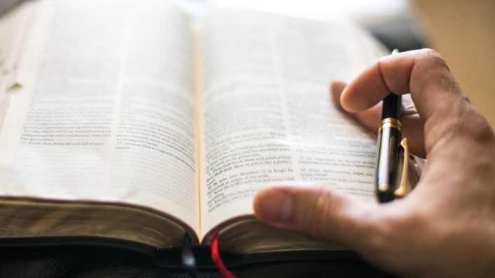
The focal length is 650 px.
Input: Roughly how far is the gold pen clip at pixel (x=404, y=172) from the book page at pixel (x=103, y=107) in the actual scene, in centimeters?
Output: ~18.4 cm
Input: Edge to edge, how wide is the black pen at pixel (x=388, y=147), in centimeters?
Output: Roughly 1.4 cm.
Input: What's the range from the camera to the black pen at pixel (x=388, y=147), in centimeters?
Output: Looks like 36.9 cm.
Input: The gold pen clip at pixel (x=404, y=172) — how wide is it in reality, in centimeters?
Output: The gold pen clip at pixel (x=404, y=172): about 0.4 cm.
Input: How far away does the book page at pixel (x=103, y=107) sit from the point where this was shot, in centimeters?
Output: About 40.4 cm from the camera.
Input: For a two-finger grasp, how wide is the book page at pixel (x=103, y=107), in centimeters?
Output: About 12.6 cm.
